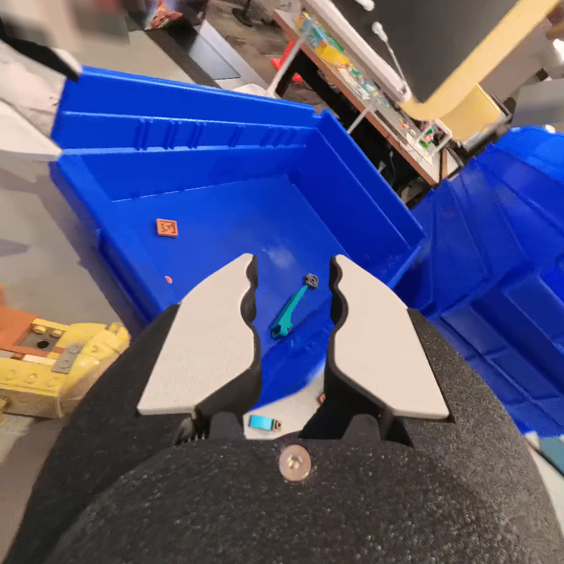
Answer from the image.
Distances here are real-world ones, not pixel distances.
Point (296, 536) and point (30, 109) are 33 centimeters apart.
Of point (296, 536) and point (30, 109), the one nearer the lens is point (296, 536).
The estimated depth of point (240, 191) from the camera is 33 centimeters.
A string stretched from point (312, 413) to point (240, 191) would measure 25 centimeters.
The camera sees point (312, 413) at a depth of 24 centimeters.
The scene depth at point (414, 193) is 198 centimeters.
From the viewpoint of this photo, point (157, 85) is 18 centimeters away.
